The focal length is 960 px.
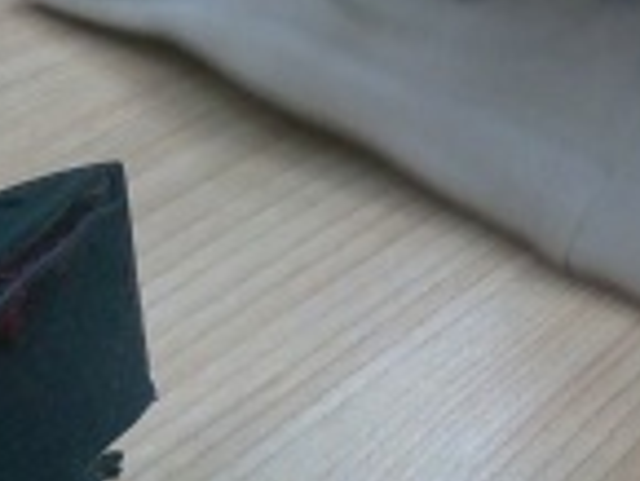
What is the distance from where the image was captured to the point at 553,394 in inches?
6.48

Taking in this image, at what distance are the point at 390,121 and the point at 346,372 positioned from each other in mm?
60

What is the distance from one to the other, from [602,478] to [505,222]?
62mm

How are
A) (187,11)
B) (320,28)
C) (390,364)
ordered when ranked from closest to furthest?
1. (390,364)
2. (320,28)
3. (187,11)

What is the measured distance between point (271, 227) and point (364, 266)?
0.074ft

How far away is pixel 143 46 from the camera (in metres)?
0.263

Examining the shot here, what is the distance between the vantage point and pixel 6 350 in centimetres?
7.7

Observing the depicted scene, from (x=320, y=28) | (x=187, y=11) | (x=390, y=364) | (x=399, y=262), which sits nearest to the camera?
(x=390, y=364)

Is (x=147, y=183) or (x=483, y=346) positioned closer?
(x=483, y=346)

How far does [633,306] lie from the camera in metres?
0.180

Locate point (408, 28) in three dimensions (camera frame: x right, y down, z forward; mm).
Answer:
(19, -45, 200)

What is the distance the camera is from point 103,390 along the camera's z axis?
3.58 inches

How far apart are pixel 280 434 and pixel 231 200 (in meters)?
0.063

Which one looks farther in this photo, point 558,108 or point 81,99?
point 81,99

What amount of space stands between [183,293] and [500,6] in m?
0.084

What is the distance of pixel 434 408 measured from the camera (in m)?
0.165

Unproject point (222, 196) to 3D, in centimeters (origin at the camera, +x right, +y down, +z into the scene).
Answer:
(-2.0, -1.0, 21.3)

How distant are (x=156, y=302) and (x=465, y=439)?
0.213 ft

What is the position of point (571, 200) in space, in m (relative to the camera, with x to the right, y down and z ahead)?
(0.049, -0.008, 0.183)

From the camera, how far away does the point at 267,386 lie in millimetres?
172

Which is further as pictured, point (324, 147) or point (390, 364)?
point (324, 147)

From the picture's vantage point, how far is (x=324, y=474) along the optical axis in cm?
15.7

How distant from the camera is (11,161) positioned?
226mm
